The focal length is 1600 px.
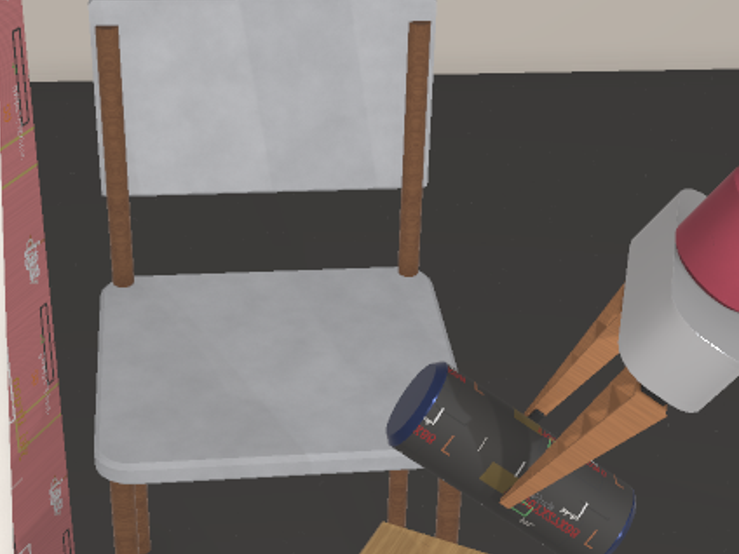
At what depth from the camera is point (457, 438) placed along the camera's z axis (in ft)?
2.684

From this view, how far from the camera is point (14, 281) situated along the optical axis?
3.557ft

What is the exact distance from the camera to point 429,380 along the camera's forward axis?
828 mm

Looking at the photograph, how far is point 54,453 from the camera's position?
3.895ft

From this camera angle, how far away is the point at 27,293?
3.614ft

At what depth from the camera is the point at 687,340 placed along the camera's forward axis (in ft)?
2.334

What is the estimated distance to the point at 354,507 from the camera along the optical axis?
244.9cm
